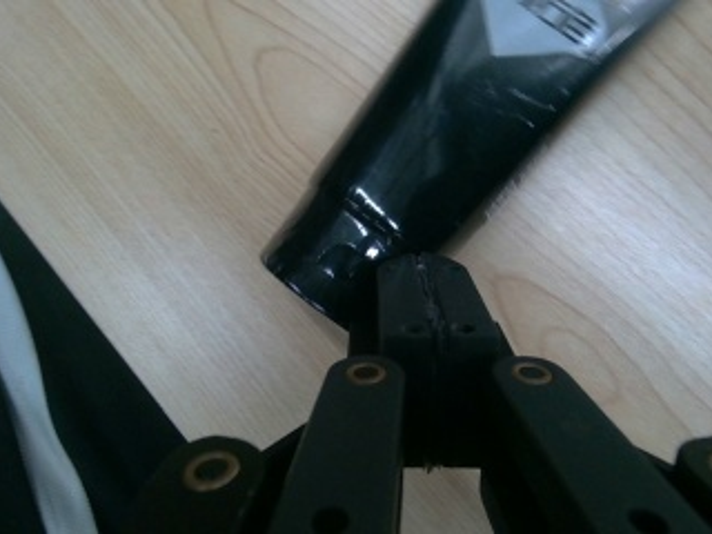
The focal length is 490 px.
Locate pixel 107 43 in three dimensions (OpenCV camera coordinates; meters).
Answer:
(-0.082, -0.075, 0.164)

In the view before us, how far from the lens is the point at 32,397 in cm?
16.8

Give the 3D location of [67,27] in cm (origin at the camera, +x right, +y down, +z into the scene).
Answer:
(-9.7, -8.1, 16.7)

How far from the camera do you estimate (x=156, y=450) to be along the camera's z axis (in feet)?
0.516

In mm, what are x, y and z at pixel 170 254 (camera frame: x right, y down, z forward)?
(-59, -4, 158)

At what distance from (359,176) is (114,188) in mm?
103

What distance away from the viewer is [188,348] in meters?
0.156

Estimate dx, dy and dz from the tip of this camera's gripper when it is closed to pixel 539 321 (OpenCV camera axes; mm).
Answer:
(37, 9, 21)

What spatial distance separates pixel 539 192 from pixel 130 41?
0.459 ft

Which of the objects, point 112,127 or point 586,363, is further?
point 112,127

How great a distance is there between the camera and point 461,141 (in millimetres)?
95

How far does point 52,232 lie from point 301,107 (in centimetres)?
9.6

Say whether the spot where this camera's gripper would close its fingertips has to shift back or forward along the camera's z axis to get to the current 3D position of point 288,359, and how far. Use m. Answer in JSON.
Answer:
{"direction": "forward", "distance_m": 0.037}

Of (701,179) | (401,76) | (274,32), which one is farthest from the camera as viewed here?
(274,32)

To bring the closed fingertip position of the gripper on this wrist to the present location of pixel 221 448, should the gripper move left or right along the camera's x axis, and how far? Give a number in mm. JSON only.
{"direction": "left", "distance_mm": 30}

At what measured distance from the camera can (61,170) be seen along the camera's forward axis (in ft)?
0.548

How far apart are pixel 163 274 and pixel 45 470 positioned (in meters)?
0.079

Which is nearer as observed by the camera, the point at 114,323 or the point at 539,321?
the point at 539,321

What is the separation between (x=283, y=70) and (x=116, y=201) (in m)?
0.070

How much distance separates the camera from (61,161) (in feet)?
0.548

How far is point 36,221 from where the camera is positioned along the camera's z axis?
0.554 ft

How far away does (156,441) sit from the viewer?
0.157 meters

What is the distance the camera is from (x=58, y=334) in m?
0.166

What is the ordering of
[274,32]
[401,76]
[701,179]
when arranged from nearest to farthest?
1. [401,76]
2. [701,179]
3. [274,32]

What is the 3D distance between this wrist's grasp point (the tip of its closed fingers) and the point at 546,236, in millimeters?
47

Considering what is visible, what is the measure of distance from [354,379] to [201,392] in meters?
0.100

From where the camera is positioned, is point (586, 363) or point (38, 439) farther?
point (38, 439)
